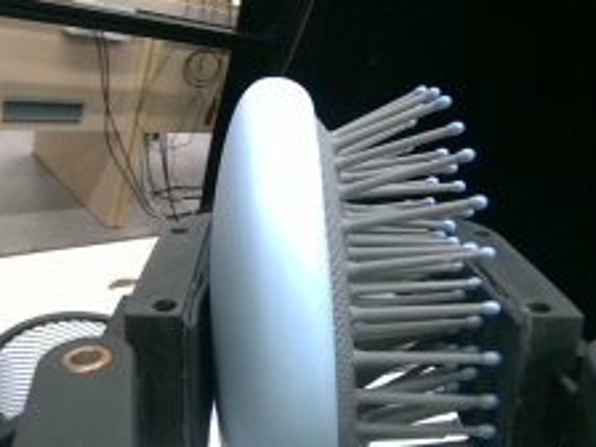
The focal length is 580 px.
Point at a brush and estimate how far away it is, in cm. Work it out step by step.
Position in the image: (312, 224)
Endpoints: (214, 312), (496, 312)
Apparent size = 496 - 214 = 282 px
Actual size ≈ 4.1 cm
Distance = focal length · actual size / apparent size = 580 · 4.1 / 282 = 8.4 cm
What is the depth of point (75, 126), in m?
1.573
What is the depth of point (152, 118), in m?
1.715
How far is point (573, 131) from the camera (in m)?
1.138
